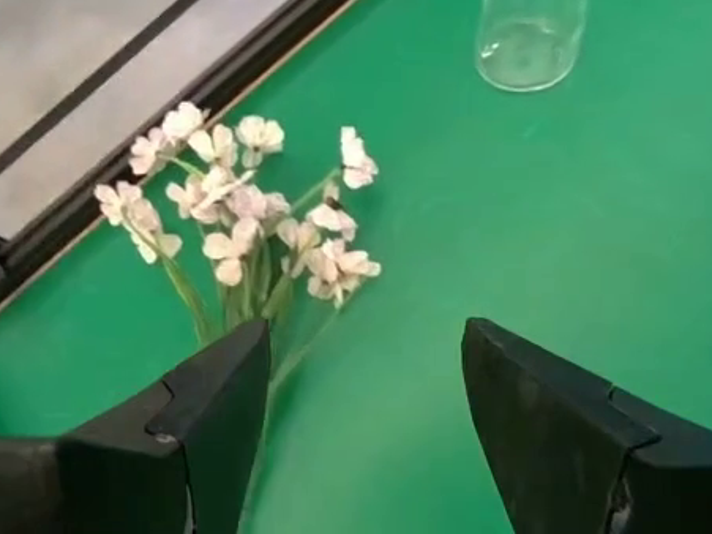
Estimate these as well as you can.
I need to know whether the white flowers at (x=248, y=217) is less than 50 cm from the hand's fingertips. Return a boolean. true
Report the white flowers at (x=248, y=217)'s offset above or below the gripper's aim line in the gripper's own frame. down: 2.6 cm
